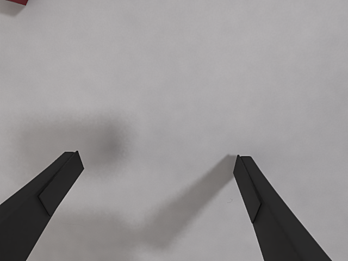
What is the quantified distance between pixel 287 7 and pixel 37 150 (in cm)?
16.2

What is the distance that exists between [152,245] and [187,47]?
0.482 feet

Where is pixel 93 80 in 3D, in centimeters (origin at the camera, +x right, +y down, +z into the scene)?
(-4.4, -2.8, 9.3)

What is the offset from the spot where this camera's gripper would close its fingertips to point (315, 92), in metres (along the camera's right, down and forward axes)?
(0.078, -0.036, -0.015)

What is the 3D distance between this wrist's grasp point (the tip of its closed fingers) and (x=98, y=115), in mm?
45

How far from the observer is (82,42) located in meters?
0.087

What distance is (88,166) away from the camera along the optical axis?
0.116 m

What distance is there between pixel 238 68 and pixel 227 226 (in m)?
0.107

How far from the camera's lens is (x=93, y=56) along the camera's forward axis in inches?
3.49

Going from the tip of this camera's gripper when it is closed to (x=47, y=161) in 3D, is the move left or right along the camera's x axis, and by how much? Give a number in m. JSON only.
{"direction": "left", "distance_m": 0.079}

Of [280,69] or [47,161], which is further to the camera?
[47,161]

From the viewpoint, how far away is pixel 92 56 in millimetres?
89

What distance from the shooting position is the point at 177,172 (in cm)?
10.9

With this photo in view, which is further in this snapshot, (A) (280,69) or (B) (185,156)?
(B) (185,156)

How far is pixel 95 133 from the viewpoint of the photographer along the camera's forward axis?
0.348ft

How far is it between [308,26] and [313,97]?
0.032 meters

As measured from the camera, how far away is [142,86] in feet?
0.300

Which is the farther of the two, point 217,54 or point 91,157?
point 91,157

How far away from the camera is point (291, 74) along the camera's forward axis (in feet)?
0.266

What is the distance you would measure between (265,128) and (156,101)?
0.200ft

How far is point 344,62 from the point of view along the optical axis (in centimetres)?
7.7

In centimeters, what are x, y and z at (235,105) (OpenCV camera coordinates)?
(3.2, -1.3, 9.0)

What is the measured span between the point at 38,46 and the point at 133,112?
0.060m

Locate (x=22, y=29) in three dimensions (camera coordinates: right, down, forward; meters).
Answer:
(-0.079, -0.052, 0.088)
